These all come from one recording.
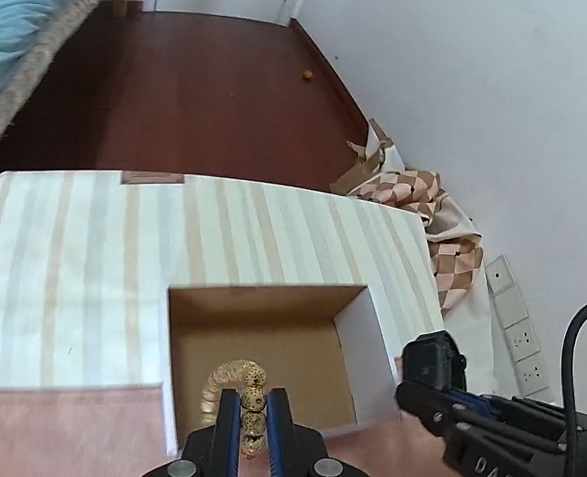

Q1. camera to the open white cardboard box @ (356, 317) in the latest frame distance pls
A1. Along the camera's viewing axis, the open white cardboard box @ (356, 317) in the latest frame is 12.7 in out.

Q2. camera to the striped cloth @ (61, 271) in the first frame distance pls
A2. The depth of the striped cloth @ (61, 271) in the first frame is 11.5 in.

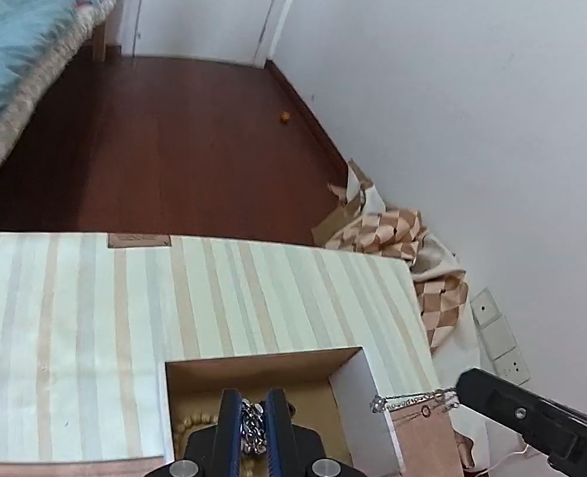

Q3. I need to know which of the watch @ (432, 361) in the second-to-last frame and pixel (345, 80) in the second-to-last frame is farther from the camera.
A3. Looking at the watch @ (432, 361) in the second-to-last frame and pixel (345, 80) in the second-to-last frame, the one further back is pixel (345, 80) in the second-to-last frame.

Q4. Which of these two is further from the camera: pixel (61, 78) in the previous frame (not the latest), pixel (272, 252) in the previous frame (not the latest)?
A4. Seen from the camera, of pixel (61, 78) in the previous frame (not the latest) and pixel (272, 252) in the previous frame (not the latest) the further one is pixel (61, 78) in the previous frame (not the latest).

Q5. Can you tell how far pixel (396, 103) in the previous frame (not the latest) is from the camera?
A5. The estimated depth of pixel (396, 103) in the previous frame (not the latest) from the camera is 49.5 in.

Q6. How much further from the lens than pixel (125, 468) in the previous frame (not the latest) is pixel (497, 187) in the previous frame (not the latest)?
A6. How much farther pixel (497, 187) in the previous frame (not the latest) is than pixel (125, 468) in the previous frame (not the latest) from the camera: 24.9 in.

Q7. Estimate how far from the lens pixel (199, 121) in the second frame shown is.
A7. The estimated depth of pixel (199, 121) in the second frame shown from the camera is 59.7 in.

